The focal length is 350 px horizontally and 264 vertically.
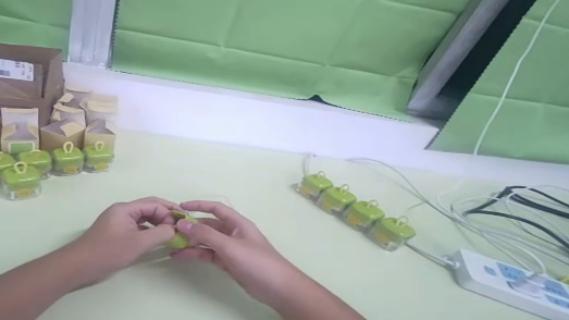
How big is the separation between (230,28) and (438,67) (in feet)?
1.573

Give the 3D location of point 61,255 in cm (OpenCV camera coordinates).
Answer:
(-20.2, 11.7, 29.6)

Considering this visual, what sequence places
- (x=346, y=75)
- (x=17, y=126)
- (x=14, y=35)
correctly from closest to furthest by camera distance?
(x=17, y=126)
(x=14, y=35)
(x=346, y=75)

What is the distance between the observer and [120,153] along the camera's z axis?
623mm

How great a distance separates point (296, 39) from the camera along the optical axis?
0.739 meters

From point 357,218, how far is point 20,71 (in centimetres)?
59.6

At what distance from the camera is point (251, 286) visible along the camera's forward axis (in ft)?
1.144

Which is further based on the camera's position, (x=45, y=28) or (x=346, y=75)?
(x=346, y=75)

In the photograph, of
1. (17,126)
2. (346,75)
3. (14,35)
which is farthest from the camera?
(346,75)

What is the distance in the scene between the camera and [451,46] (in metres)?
0.828

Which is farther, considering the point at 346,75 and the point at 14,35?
the point at 346,75

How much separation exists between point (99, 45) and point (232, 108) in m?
0.330

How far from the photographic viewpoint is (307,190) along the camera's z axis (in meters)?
0.658

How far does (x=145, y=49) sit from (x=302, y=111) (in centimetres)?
38.8

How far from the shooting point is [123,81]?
649 mm

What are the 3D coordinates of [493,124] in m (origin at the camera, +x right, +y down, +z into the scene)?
(0.451, -0.116, 0.916)

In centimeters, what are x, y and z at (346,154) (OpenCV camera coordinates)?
(13.5, -2.2, 86.7)

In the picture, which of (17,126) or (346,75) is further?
(346,75)

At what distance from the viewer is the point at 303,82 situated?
0.838 metres

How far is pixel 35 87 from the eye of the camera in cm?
43.2

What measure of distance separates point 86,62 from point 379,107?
70.6cm

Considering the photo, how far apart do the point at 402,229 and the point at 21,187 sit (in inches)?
21.53

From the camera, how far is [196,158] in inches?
26.57
